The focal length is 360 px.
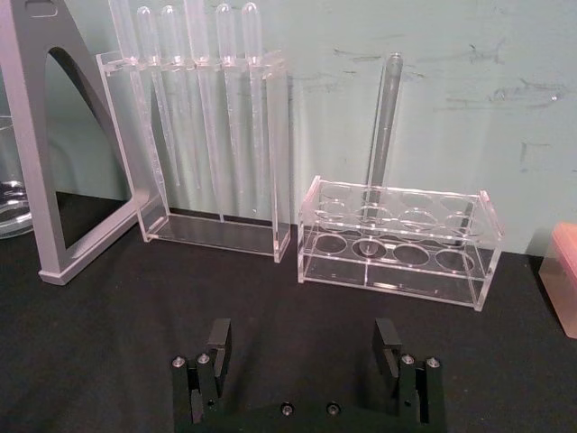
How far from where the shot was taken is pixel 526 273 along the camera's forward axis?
1.073 feet

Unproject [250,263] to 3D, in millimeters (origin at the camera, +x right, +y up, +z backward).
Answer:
(-36, -46, -347)

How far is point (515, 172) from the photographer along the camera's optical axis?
317mm

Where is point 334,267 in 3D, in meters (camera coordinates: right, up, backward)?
(0.045, -0.048, -0.334)

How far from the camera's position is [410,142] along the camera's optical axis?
330 mm

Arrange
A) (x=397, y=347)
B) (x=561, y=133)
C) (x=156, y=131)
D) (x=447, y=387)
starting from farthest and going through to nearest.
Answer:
1. (x=156, y=131)
2. (x=561, y=133)
3. (x=447, y=387)
4. (x=397, y=347)

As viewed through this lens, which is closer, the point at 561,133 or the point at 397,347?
the point at 397,347

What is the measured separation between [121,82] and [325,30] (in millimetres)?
186

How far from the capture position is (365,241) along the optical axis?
357 mm

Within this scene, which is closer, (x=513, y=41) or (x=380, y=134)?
(x=513, y=41)

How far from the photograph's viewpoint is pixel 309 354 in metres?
0.258

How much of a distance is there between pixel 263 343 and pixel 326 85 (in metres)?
0.230

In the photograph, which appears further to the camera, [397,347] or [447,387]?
[447,387]

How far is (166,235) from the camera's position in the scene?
38.6cm

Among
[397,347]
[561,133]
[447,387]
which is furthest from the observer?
[561,133]

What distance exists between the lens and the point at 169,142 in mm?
398

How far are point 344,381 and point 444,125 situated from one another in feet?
0.753

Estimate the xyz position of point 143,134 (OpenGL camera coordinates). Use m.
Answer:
(-0.139, 0.080, -0.345)

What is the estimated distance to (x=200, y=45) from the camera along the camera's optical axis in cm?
28.6

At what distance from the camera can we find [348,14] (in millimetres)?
291

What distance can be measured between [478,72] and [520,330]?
8.16 inches

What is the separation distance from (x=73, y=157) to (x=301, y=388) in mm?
413

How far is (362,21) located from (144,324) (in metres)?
0.305
